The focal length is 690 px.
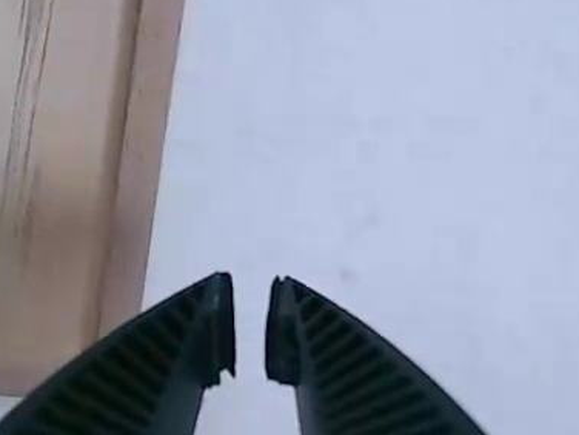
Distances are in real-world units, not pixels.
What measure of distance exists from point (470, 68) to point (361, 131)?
32 millimetres

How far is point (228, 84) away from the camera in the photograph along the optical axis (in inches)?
6.66

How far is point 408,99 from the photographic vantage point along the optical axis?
17.7cm

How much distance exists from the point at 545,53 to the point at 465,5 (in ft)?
0.082

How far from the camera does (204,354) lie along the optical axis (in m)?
0.112

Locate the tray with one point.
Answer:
[157,96]

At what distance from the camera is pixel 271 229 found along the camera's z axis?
17.9 cm

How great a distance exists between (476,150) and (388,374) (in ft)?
0.322

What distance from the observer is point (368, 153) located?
0.178 meters

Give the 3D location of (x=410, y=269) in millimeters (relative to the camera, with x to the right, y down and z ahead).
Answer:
(32, 14, 186)

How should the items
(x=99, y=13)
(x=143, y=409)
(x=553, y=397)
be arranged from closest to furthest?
(x=143, y=409), (x=99, y=13), (x=553, y=397)

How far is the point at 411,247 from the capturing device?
0.605 ft

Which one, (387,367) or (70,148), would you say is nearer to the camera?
(387,367)

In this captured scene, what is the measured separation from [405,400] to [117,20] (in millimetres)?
113

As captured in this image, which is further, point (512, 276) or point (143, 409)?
point (512, 276)

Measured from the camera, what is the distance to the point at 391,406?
0.093 m

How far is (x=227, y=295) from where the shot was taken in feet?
0.398

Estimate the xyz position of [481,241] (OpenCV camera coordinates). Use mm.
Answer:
(51, 6, 187)
